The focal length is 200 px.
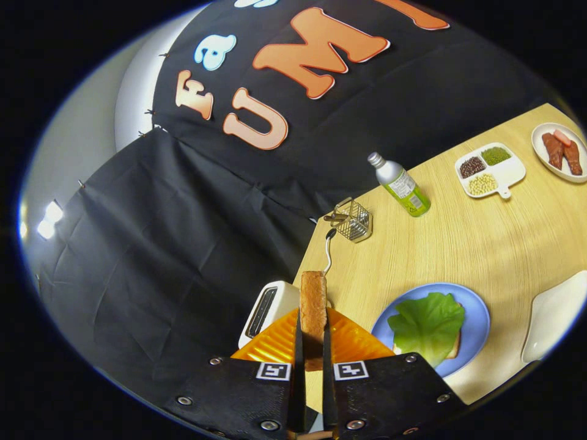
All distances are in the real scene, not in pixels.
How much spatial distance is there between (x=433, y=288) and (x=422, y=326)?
72mm

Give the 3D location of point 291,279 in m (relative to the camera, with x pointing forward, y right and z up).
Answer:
(1.070, -0.017, -0.378)

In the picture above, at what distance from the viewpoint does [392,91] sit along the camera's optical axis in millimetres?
413

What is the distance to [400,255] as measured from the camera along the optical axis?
1.259ft

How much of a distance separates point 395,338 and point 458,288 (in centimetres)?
13.3

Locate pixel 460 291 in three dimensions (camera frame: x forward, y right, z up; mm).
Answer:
(192, 232, -114)

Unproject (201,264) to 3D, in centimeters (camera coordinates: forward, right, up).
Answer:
(92.7, -47.5, -25.5)

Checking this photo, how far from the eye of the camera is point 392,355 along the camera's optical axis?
0.066 metres

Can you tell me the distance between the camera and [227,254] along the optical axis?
989mm

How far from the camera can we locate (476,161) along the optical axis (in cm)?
29.2

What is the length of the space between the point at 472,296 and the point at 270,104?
2.784ft

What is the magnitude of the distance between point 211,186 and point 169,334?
38.34 inches

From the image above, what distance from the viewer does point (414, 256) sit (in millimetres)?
348

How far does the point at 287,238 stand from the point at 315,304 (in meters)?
1.032

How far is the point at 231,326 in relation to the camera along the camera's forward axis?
32.79 inches

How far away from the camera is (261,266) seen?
40.58 inches

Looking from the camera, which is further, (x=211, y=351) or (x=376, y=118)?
(x=211, y=351)

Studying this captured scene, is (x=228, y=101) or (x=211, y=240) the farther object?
(x=211, y=240)

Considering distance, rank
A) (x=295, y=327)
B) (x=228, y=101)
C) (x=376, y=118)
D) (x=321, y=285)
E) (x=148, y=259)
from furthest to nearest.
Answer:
(x=148, y=259) > (x=228, y=101) > (x=376, y=118) > (x=321, y=285) > (x=295, y=327)

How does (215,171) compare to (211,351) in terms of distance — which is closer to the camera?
(211,351)

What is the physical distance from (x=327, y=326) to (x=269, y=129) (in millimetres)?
853

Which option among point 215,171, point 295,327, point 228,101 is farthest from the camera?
point 215,171

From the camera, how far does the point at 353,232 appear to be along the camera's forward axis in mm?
536
